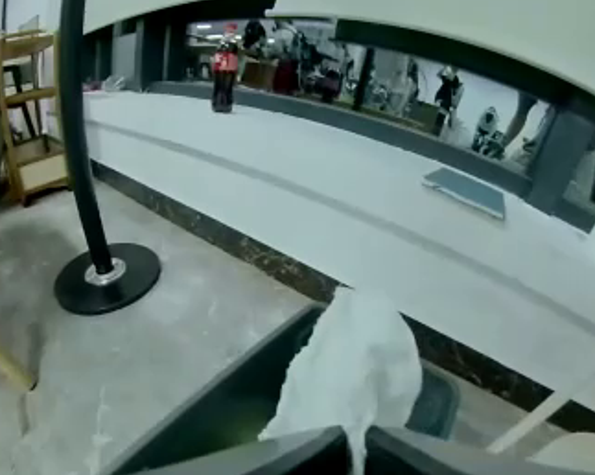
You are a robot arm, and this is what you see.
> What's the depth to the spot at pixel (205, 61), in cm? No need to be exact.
~140 centimetres
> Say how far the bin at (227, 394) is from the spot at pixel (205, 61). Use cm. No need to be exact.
~164 centimetres
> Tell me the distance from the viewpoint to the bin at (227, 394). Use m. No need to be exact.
~0.22 metres
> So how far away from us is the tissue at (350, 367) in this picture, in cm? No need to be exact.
~11 centimetres
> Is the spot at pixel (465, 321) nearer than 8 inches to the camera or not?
no
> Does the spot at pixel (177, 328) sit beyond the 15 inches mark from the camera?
yes
